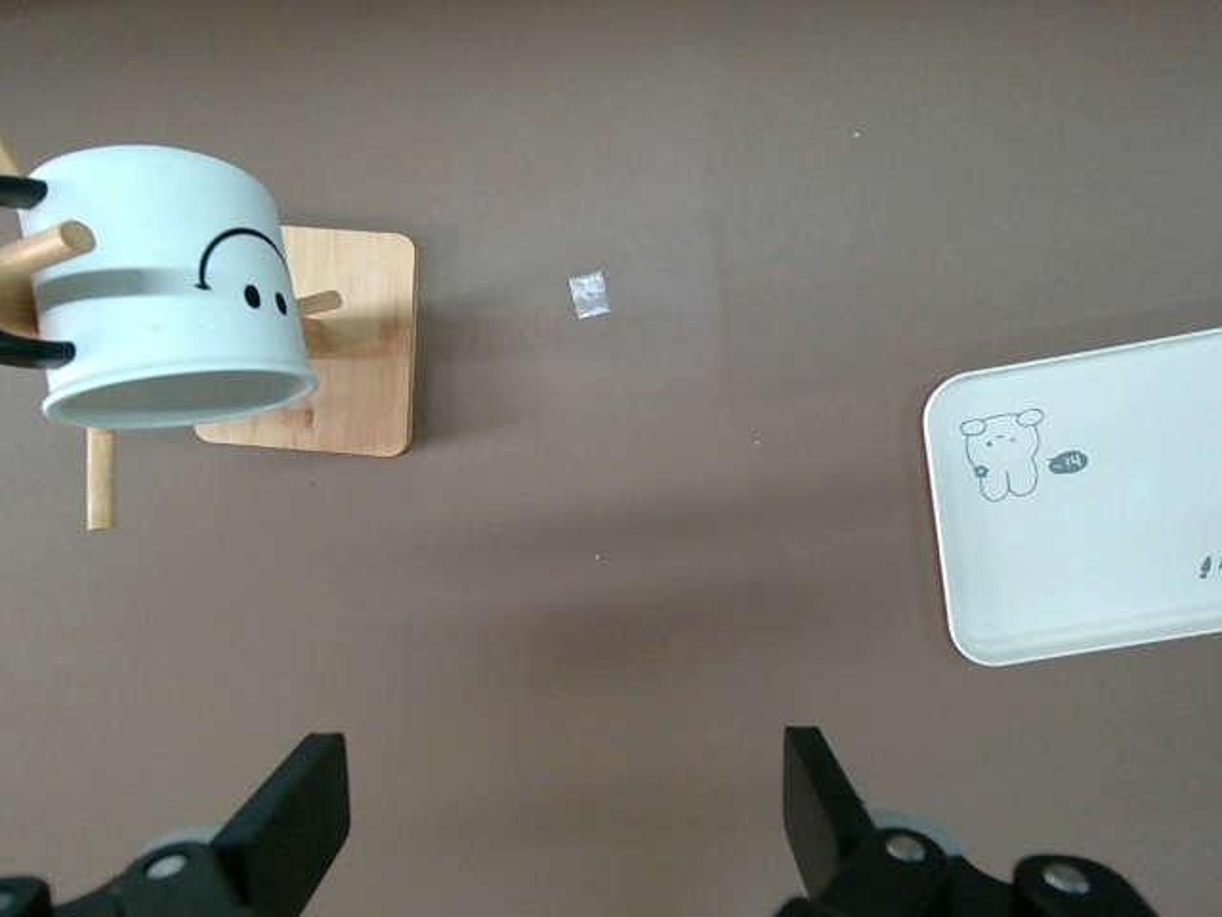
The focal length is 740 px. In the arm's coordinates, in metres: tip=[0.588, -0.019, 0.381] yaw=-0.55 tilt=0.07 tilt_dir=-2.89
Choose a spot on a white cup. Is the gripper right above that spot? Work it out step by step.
White cup: pixel (176, 316)
Going straight down, the gripper lands at: (629, 478)
Offset right in the image ≈ -0.148 m
Offset up in the image ≈ 0.103 m
Image right, in the arm's axes = (cos(yaw), sin(yaw)) = (cos(-0.55), sin(-0.55)) = (0.853, -0.523)
Image up, in the arm's axes = (-sin(yaw), cos(yaw)) = (0.523, 0.853)
Move = offset right * image right + offset up * image up = -0.148 * (0.853, -0.523) + 0.103 * (0.523, 0.853) = (-0.072, 0.165) m
Target = tip + move = (0.588, -0.019) + (-0.072, 0.165) = (0.516, 0.146) m
Distance to move = sqrt((-0.072)^2 + 0.165^2) = 0.180 m
Lined up (within 0.02 m)? 0.180 >= 0.02, so no
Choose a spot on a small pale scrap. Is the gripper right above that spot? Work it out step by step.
Small pale scrap: pixel (587, 287)
Going straight down, the gripper lands at: (629, 478)
Offset right in the image ≈ -0.029 m
Offset up in the image ≈ 0.138 m
Image right, in the arm's axes = (cos(yaw), sin(yaw)) = (cos(-0.55), sin(-0.55)) = (0.853, -0.523)
Image up, in the arm's axes = (-sin(yaw), cos(yaw)) = (0.523, 0.853)
Move = offset right * image right + offset up * image up = -0.029 * (0.853, -0.523) + 0.138 * (0.523, 0.853) = (0.047, 0.133) m
Target = tip + move = (0.588, -0.019) + (0.047, 0.133) = (0.635, 0.114) m
Distance to move = sqrt(0.047^2 + 0.133^2) = 0.141 m
Lined up (within 0.02 m)? 0.141 >= 0.02, so no
